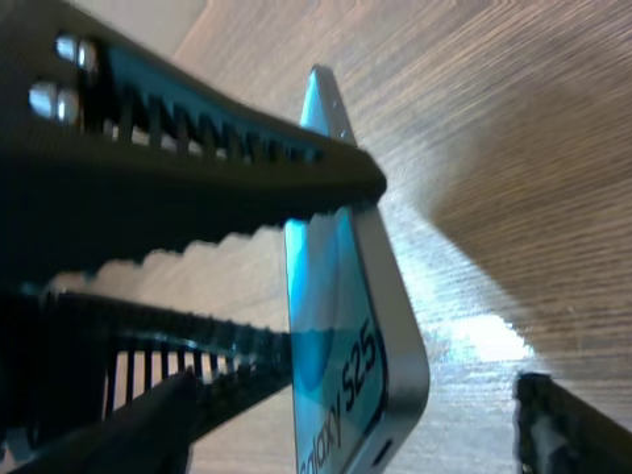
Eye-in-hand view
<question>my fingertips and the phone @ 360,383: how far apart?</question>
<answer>0.020 m</answer>
